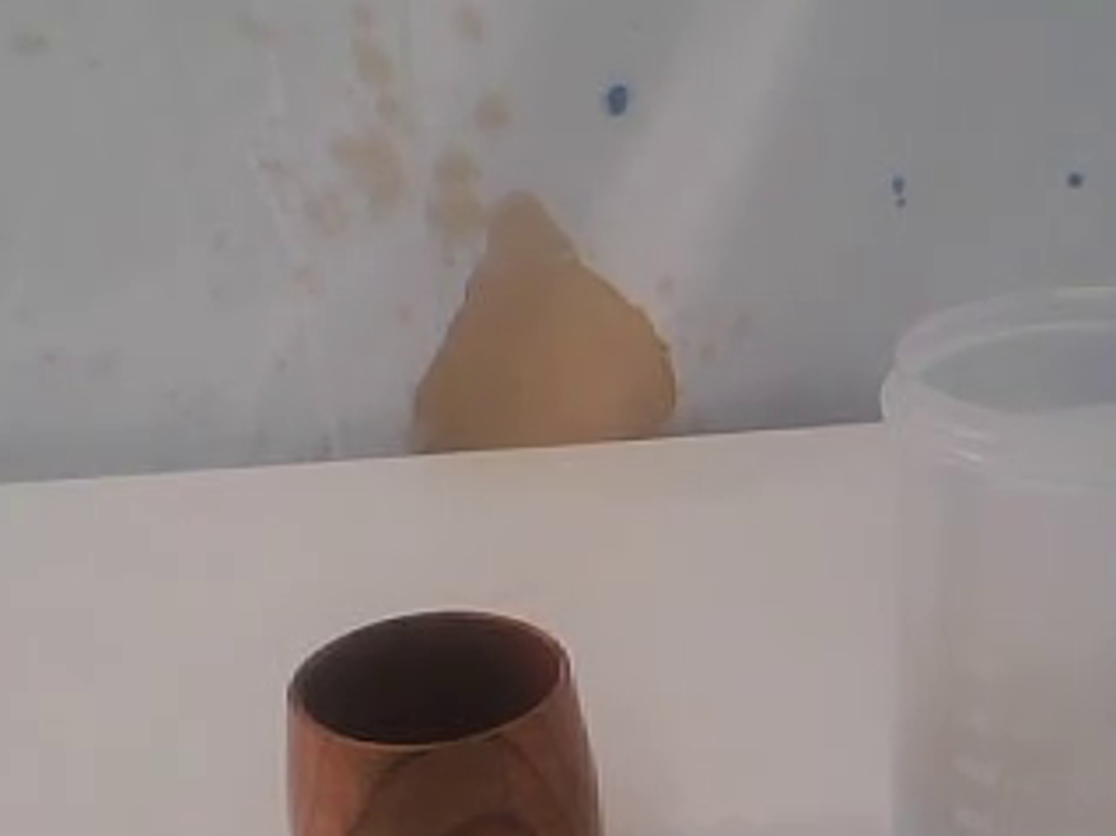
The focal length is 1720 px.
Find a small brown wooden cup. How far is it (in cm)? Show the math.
Pixel: (446, 806)
Endpoints: (290, 827), (596, 791)
Apparent span = √((596 − 290)² + (827 − 791)²) = 308 px
Physical span ≈ 7.0 cm
Depth = focal length × physical span / apparent span = 1720 × 7.0 / 308 = 39.1 cm
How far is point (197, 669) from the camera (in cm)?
56.5
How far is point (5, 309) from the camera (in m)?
0.706
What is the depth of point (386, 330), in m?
0.714
